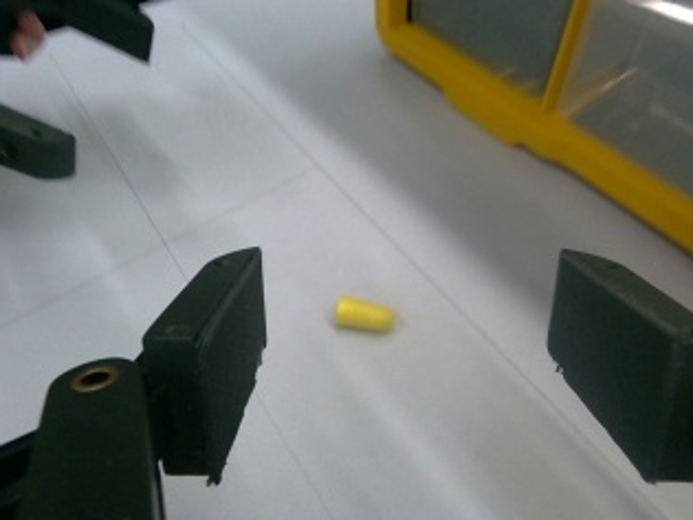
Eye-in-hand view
Q: What's the range from the camera to the point at (465, 93)?
[A] 27.7 centimeters
[B] 45.3 centimeters
A: A
Q: Give me the range from the camera to the point at (355, 225).
[A] 37.7 centimeters
[B] 89.2 centimeters
[C] 58.0 centimeters
[D] 24.5 centimeters
A: D
Q: Range to the point at (245, 329)?
[A] 41.2 centimeters
[B] 24.6 centimeters
[C] 8.8 centimeters
[D] 14.7 centimeters
A: C
Q: what depth is the point at (469, 258) at
[A] 15.6 centimeters
[B] 10.6 centimeters
[C] 33.5 centimeters
[D] 22.8 centimeters
A: D
